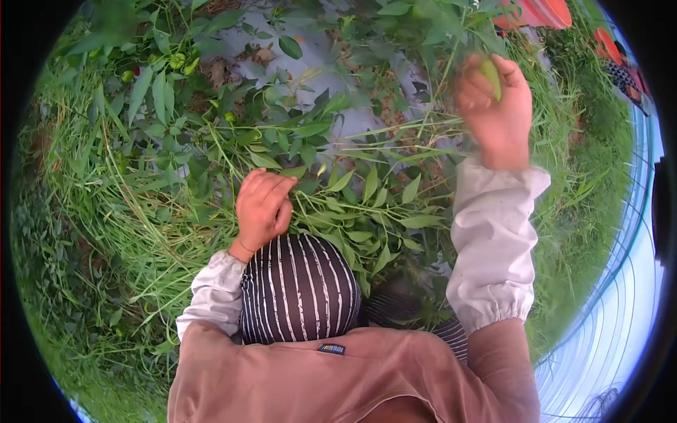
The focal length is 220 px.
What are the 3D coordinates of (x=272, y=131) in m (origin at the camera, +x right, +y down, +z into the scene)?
(-0.106, -0.128, 0.315)

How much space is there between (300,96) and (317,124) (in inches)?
7.69

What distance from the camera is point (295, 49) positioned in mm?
281

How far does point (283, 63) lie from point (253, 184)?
11.84 inches

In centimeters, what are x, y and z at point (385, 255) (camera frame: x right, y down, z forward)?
(7.8, 7.3, 35.7)

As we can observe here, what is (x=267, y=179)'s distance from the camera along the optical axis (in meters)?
0.30

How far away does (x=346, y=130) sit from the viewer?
0.49 meters

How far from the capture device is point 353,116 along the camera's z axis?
472 mm

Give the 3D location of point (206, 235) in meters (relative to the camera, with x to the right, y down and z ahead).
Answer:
(-0.313, 0.053, 0.438)

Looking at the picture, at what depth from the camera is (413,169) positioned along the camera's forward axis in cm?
46.8

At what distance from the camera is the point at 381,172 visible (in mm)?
485

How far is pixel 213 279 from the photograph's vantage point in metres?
0.29

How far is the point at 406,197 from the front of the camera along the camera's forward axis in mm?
422

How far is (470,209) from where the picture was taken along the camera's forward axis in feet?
0.78
